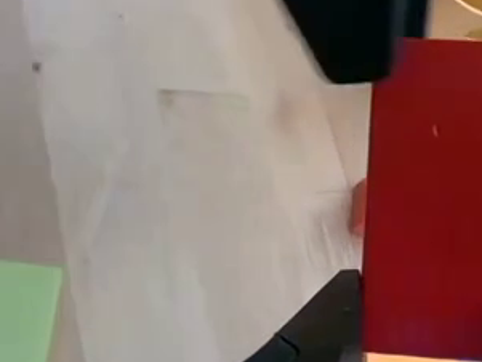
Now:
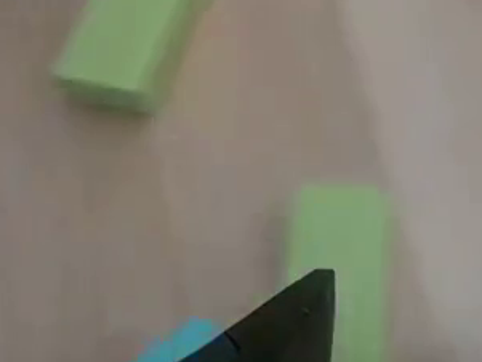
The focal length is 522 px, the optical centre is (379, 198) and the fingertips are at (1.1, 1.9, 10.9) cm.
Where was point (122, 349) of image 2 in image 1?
out of view
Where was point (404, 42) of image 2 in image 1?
[101, 133]
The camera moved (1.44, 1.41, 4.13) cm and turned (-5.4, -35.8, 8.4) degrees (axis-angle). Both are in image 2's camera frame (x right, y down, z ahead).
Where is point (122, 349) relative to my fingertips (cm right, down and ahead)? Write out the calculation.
In image 1: out of view, so can't triangulate
Estimated depth ≈ 14.9 cm
Right of the camera = (x − centre x) × depth ÷ focal length = (122 − 379) × 14.9 ÷ 522 = -7.3 cm
Down from the camera = (y − centre y) × depth ÷ focal length = (349 − 198) × 14.9 ÷ 522 = 4.3 cm
Offset = (right, down, depth) − fingertips = (-7.3, 4.3, 14.9) − (1.1, 1.9, 10.9) = (-8.4, 2.4, 4.0) cm
Would the fingertips close on that exact spot? no
